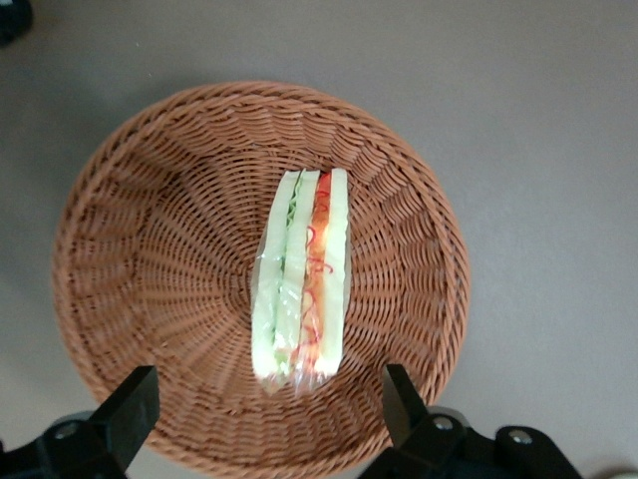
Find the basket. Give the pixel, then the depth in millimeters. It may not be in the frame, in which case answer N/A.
(149, 249), 301 millimeters

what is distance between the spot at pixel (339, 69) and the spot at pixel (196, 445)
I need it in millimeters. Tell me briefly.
approx 305 millimeters

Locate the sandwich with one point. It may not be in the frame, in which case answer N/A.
(301, 284)

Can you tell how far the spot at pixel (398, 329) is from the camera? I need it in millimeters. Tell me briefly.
It's roughly 300 millimeters from the lens.

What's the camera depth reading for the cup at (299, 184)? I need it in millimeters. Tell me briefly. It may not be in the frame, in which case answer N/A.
N/A

